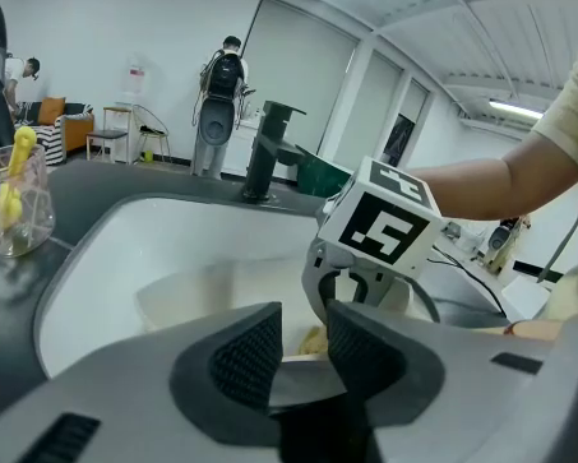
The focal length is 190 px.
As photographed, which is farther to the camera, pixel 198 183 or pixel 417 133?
pixel 417 133

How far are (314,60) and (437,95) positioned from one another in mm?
2585

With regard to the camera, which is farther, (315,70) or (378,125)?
(378,125)

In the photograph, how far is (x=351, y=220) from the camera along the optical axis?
0.444ft

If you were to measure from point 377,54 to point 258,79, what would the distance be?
77.62 inches

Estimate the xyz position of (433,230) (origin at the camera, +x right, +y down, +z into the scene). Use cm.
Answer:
(9.9, 0.1, 11.3)

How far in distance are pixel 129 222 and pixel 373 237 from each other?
30.7 centimetres

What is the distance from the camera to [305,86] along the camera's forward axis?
2338mm

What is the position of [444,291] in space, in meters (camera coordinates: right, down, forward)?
(0.279, 0.117, 0.286)

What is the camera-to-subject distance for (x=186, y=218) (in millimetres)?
296

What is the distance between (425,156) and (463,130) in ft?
4.941

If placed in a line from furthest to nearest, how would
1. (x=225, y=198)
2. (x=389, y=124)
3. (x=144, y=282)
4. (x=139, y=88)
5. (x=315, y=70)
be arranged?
(x=389, y=124), (x=315, y=70), (x=139, y=88), (x=225, y=198), (x=144, y=282)

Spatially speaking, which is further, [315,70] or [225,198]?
[315,70]

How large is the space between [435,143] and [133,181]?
15.814 ft

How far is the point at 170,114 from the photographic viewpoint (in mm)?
2005

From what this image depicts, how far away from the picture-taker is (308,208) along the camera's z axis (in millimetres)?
421

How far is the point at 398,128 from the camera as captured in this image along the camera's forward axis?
3055mm

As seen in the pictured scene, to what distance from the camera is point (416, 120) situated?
9.816ft

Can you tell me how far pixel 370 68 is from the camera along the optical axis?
7.433 ft

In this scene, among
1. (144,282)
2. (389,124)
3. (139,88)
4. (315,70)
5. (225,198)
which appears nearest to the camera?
(144,282)

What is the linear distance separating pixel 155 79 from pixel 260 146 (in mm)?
2739

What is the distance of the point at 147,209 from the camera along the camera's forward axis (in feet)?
0.874

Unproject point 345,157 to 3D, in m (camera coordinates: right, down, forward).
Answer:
(0.969, -1.275, 3.082)
